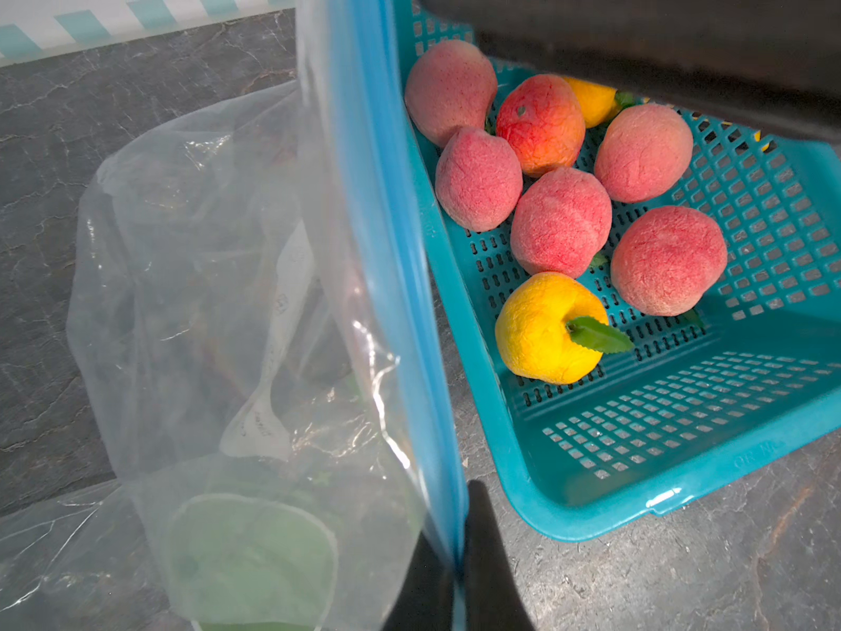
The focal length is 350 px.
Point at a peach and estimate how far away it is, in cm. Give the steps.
Position in the image: (562, 220)
Edges: (515, 211), (607, 235)
Size in the image = √((607 − 515)² + (235 − 211)²) = 95 px
Actual size ≈ 6.7 cm
Distance from the camera = focal length × actual size / size in the image = 350 × 6.7 / 95 = 24.7 cm
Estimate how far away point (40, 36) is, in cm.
32.7
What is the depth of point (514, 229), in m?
0.264
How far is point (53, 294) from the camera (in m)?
0.263
